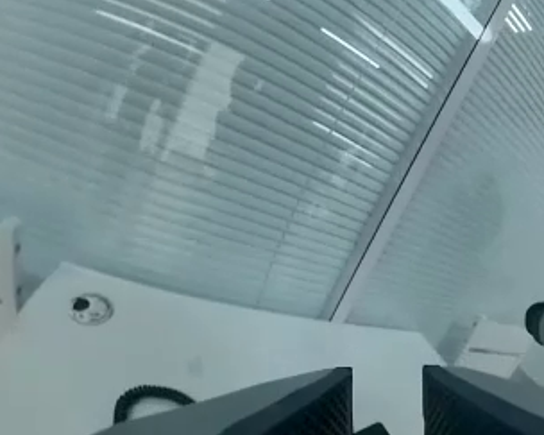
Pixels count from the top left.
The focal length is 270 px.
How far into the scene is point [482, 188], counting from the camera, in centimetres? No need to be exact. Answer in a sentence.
From where the picture was taken, point [482, 188] is about 50 centimetres away.
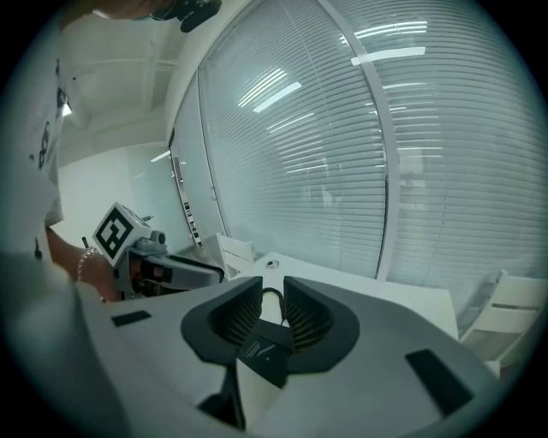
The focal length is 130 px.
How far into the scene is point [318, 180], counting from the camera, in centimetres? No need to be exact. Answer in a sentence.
From where the picture was taken, point [318, 180] is about 46 centimetres away.
